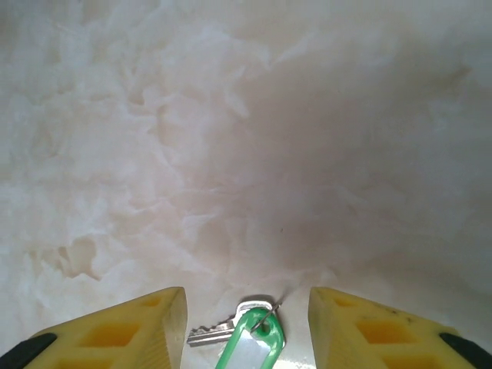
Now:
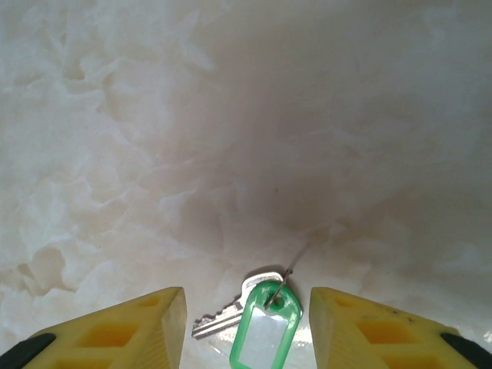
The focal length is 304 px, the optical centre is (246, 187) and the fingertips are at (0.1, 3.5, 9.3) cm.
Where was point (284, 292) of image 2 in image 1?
[272, 321]
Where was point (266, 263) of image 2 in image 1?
[261, 292]
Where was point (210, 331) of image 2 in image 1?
[203, 342]
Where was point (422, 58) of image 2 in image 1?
[424, 142]
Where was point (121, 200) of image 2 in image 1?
[152, 210]
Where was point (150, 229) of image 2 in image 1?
[170, 240]
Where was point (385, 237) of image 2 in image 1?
[369, 291]
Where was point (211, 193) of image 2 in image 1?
[226, 221]
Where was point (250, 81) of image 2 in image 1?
[276, 132]
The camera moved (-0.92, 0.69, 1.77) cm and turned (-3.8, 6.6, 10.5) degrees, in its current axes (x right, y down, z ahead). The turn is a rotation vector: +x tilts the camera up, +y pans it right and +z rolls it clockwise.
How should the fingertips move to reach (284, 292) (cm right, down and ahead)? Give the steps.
Match in image 1: (272, 321)
Lens distortion: small
With the camera's turn undone = (272, 321) rotated by (3.8, -6.6, -10.5) degrees = (258, 293)
Parallax in x = 258 - 284 = -26 px
Pixels from centre = 258 - 246 = 12 px
Depth = (focal length × move right - pixels from centre × move ahead) / parallax = (304 × (-0.92) - 12 × 1.77) / (-26) = (-279.68 - 21.24) / (-26) = -300.92 / (-26) = 11.6 cm
Right of the camera = (x - centre x) × depth / focal length = (284 - 246) × 11.6 / 304 = 1.4 cm
Down from the camera = (y - centre y) × depth / focal length = (292 - 187) × 11.6 / 304 = 4.0 cm
From the fingertips = (right, down, depth) - fingertips = (1.4, 4.0, 11.6) - (0.1, 3.5, 9.3) = (1.3, 0.5, 2.3) cm
Would closing now pinch that exact spot? no
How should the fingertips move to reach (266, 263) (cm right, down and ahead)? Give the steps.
Match in image 1: (261, 292)
Lens distortion: small
With the camera's turn undone = (261, 292) rotated by (3.8, -6.6, -10.5) degrees = (243, 269)
Parallax in x = 243 - 266 = -23 px
Pixels from centre = 243 - 246 = -3 px
Depth = (focal length × move right - pixels from centre × move ahead) / parallax = (304 × (-0.92) - (-3) × 1.77) / (-23) = (-279.68 - (-5.31)) / (-23) = -274.37 / (-23) = 11.9 cm
Right of the camera = (x - centre x) × depth / focal length = (266 - 246) × 11.9 / 304 = 0.8 cm
Down from the camera = (y - centre y) × depth / focal length = (263 - 187) × 11.9 / 304 = 3.0 cm
From the fingertips = (right, down, depth) - fingertips = (0.8, 3.0, 11.9) - (0.1, 3.5, 9.3) = (0.7, -0.5, 2.6) cm
Would closing now pinch that exact spot? no
